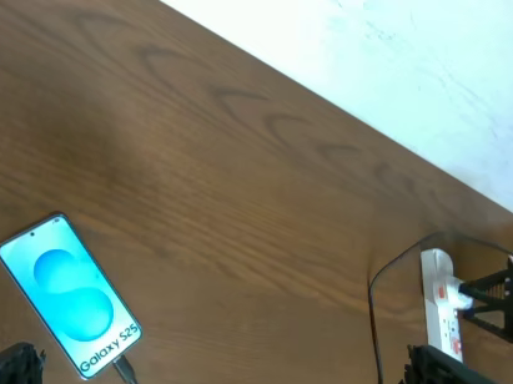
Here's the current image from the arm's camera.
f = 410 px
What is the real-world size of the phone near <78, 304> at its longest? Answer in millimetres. Around 146 millimetres
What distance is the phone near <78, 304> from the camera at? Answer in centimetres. Around 37.7 centimetres
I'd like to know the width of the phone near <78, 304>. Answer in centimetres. Around 6.8 centimetres
